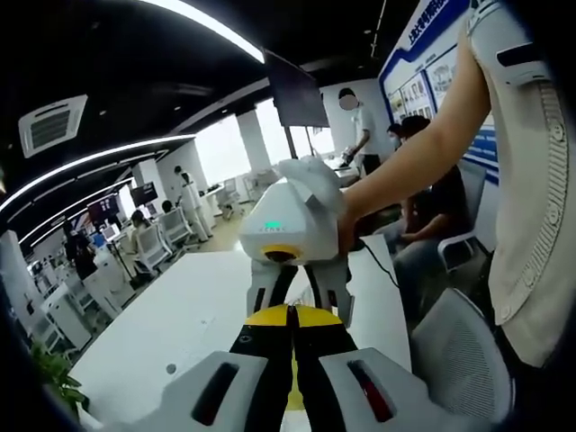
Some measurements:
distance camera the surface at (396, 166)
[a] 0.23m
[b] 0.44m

a

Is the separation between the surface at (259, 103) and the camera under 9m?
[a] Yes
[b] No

a

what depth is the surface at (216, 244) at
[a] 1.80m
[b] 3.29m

b

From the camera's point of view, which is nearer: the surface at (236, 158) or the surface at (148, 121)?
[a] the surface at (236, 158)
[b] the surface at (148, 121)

b

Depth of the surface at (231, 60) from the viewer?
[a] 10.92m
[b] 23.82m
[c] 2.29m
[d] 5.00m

c

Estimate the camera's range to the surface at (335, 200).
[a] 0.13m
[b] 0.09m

a

